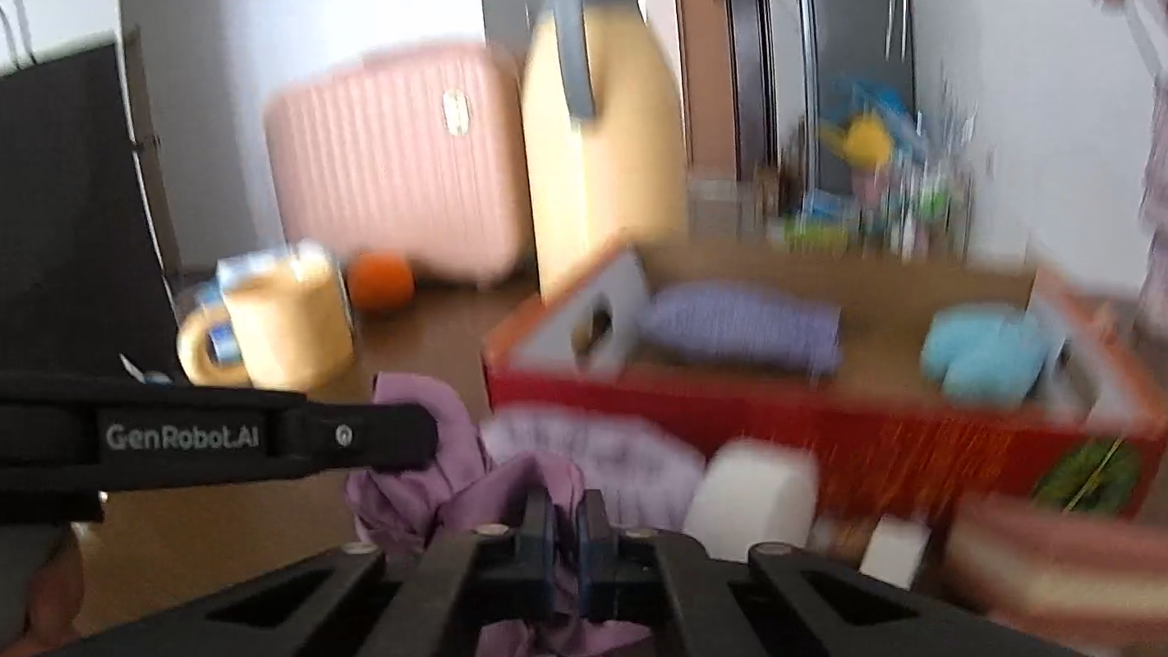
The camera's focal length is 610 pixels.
Q1. Looking at this photo, what's the depth of the yellow mug at pixel (289, 320)? Use centimeters. Digits only.
A1. 42.9

Q2. Measure the blue plush toy at pixel (987, 354) to the lavender towel at pixel (695, 320), straight line. Use centimeters. Digits only.
A2. 19.9

Q3. Find which of the blue plush toy at pixel (987, 354) and the box at pixel (896, 450) lies farther from the camera.
A3. blue plush toy

Q4. Estimate the actual length of the lavender towel at pixel (695, 320). Use centimeters. Digits only.
A4. 14.0

